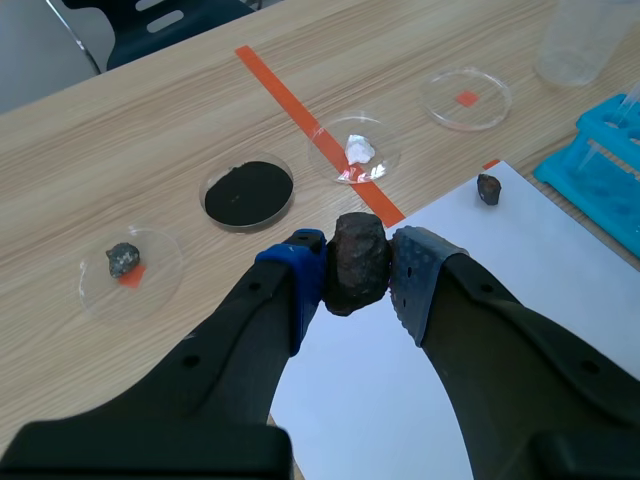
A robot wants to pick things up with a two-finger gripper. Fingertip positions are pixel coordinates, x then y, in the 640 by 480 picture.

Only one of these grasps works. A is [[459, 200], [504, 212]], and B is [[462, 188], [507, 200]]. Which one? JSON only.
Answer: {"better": "B", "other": "slips"}

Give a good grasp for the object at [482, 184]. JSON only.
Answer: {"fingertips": [[461, 185], [509, 202]]}

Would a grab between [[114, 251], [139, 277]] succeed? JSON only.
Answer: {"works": true}

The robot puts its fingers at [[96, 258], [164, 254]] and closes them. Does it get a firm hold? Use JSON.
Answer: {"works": true}

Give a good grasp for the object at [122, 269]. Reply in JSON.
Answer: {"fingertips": [[102, 256], [152, 270]]}

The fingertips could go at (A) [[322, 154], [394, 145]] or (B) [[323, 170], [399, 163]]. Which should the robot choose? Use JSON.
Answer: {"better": "A", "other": "slips"}

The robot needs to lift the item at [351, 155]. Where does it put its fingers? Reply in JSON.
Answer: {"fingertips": [[336, 153], [384, 153]]}

